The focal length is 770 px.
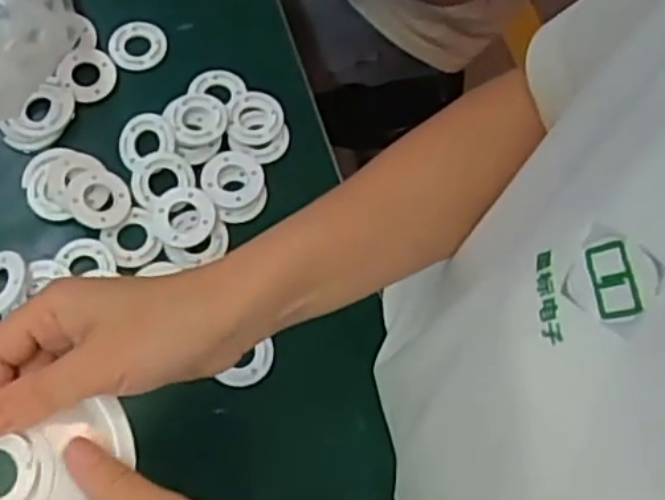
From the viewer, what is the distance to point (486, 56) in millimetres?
909

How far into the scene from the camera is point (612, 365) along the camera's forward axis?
0.249 meters

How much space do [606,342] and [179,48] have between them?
45.0cm

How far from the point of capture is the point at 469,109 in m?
0.395

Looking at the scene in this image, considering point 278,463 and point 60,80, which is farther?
point 60,80

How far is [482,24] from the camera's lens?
0.875 m

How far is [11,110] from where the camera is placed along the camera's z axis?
1.611 ft

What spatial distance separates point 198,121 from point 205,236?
9.6 cm

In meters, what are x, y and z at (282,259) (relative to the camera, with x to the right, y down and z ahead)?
(-0.023, 0.004, 0.355)

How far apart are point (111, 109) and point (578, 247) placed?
415mm

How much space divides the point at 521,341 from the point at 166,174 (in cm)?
33.2

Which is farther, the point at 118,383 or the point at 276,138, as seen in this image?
the point at 276,138

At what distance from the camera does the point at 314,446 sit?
1.641ft

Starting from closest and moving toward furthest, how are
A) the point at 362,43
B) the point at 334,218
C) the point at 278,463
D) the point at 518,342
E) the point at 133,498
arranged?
the point at 518,342 < the point at 133,498 < the point at 334,218 < the point at 278,463 < the point at 362,43

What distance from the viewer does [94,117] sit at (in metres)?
0.569

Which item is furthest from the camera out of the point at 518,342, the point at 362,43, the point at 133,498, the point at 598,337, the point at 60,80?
the point at 362,43

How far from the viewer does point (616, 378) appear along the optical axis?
0.813 ft

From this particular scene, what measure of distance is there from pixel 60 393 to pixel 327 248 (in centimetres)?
13.5

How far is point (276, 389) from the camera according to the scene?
1.653 ft

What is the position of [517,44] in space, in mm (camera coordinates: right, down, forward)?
(212, -237, 903)

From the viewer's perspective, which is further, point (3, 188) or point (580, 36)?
point (3, 188)

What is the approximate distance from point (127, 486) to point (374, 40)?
0.652 m

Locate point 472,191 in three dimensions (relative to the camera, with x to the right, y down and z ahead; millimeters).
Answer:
(68, -29, 386)
